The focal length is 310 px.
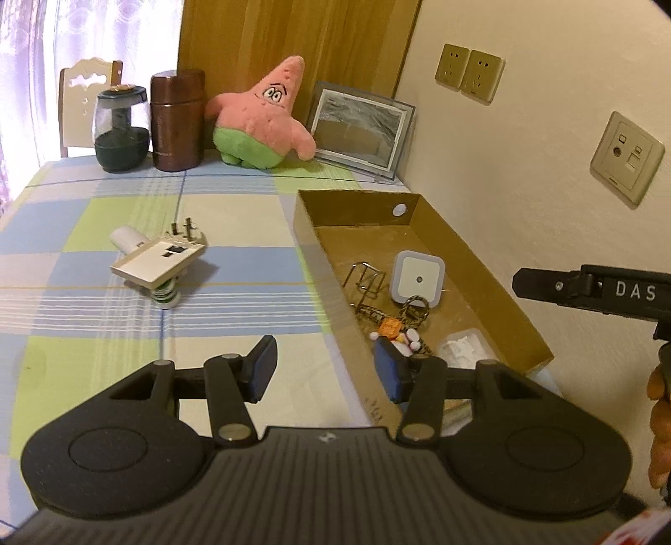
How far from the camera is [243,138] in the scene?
533mm

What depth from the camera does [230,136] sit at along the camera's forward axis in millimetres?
539

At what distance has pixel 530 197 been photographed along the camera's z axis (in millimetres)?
376

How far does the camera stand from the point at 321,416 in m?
0.27

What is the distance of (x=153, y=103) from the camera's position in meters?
0.46

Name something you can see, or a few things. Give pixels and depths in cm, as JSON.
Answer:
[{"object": "white cylinder", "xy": [126, 237], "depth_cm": 37.0}, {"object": "cardboard box", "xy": [482, 268], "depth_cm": 38.4}]

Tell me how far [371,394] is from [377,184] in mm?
490

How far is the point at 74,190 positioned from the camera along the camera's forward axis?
44.1cm

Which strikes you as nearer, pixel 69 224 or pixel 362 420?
pixel 362 420

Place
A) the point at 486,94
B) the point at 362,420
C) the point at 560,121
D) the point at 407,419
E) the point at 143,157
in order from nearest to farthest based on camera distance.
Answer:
the point at 407,419 < the point at 362,420 < the point at 560,121 < the point at 486,94 < the point at 143,157

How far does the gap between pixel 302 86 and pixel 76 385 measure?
67.8 centimetres

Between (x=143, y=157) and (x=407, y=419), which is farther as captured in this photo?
(x=143, y=157)

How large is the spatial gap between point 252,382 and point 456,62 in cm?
62.3

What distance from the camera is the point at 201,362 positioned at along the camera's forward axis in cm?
28.3

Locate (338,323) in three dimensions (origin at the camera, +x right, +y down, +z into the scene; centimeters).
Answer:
(1.3, 5.9, 32.0)

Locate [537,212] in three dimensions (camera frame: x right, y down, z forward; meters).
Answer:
(0.301, -0.077, 0.368)

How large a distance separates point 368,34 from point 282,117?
0.973 feet

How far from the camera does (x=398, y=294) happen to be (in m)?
0.37
